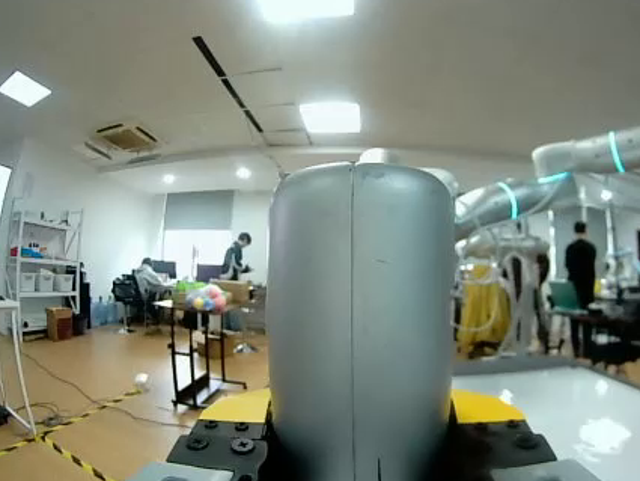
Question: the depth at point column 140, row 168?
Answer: Roughly 436.8 centimetres

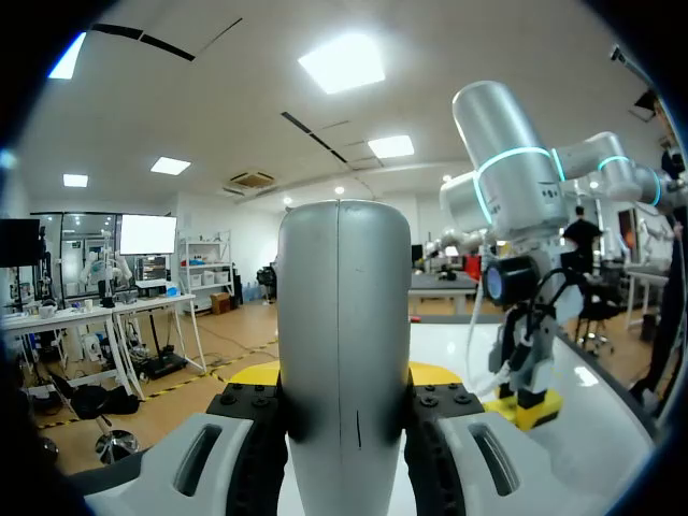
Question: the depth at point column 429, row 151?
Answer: Roughly 315.0 centimetres

